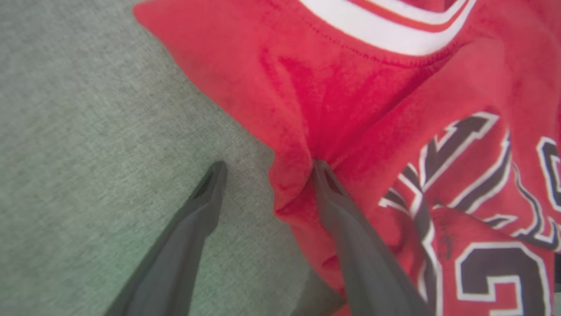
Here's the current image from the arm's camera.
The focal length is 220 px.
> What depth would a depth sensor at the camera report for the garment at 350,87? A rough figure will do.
10 cm
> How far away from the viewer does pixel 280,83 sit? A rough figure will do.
9 cm
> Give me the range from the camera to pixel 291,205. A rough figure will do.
10 cm
